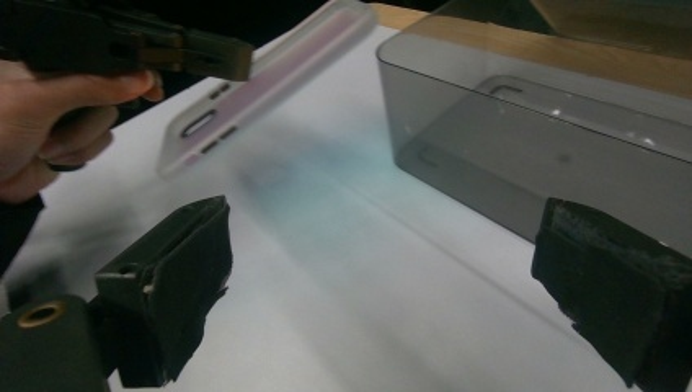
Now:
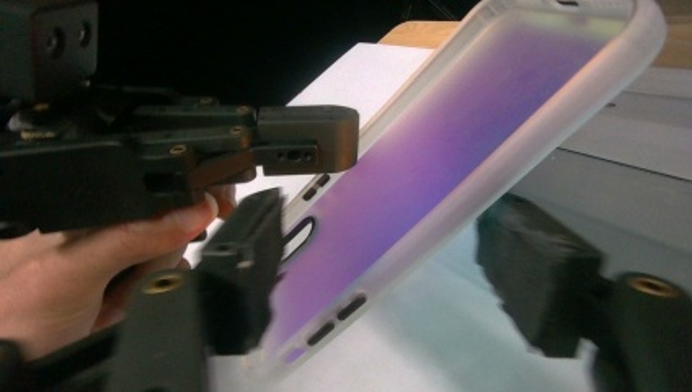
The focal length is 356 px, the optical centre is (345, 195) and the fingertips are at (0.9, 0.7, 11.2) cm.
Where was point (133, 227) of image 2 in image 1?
[92, 77]
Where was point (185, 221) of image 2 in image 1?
[128, 85]
